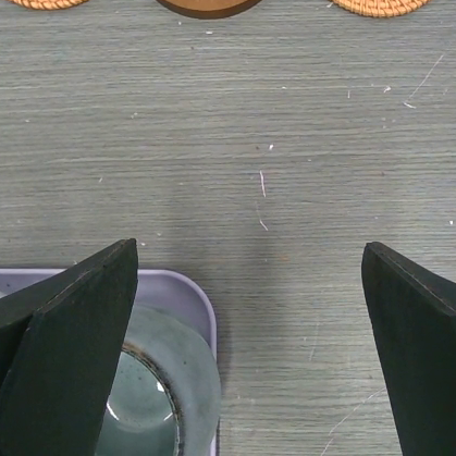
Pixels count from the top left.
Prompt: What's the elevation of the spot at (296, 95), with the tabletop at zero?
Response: 0.0 cm

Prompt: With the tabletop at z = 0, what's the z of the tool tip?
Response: 12.1 cm

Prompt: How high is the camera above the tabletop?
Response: 27.1 cm

